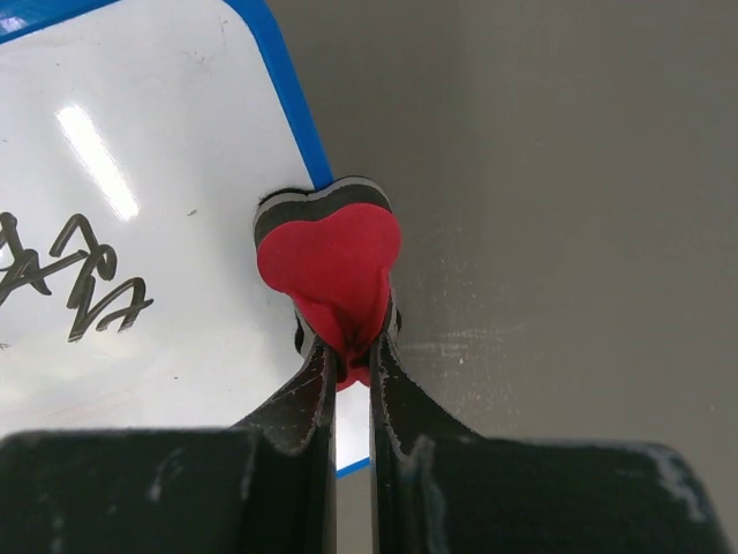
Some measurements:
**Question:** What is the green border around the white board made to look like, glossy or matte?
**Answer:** The board's border is blue, not green.

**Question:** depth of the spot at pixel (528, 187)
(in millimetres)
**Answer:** 235 millimetres

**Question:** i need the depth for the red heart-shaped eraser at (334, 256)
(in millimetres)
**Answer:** 129 millimetres

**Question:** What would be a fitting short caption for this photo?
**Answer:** Gripper holding an eraser over a whiteboard

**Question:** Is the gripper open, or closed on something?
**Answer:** Closed on an object

